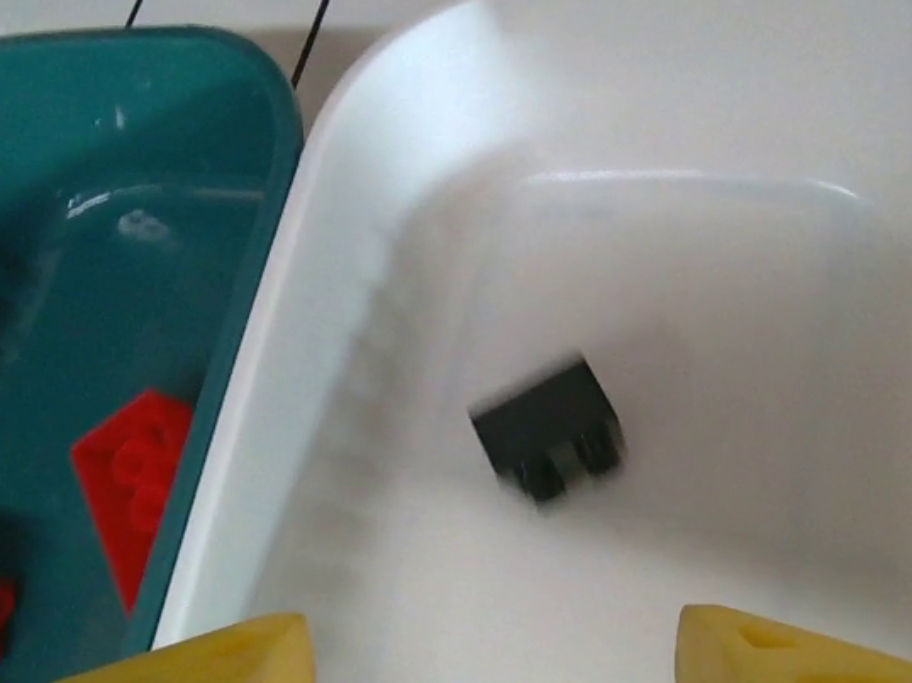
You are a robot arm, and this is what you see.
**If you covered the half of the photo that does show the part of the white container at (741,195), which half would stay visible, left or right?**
Left.

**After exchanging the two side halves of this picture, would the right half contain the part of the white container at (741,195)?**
No.

